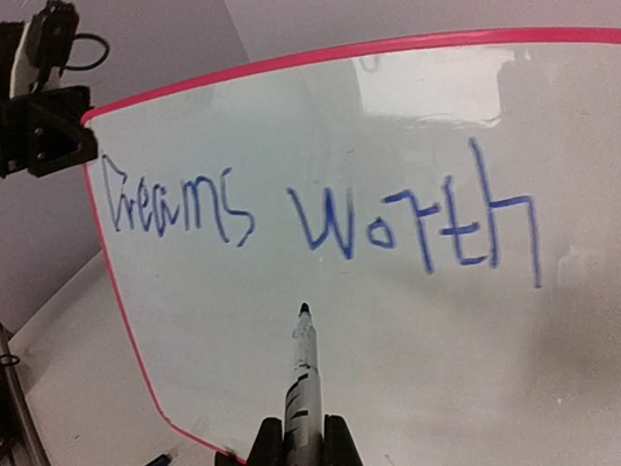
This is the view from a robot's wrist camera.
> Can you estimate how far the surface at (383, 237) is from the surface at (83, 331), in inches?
It's about 21 inches.
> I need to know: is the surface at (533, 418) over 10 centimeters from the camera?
Yes.
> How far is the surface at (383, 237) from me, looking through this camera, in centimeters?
It's 18 centimeters away.
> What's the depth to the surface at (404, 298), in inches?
Maybe 7 inches.
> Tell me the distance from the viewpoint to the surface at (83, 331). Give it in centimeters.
The camera is 53 centimeters from the surface at (83, 331).
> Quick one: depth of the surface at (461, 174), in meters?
It's roughly 0.15 meters from the lens.
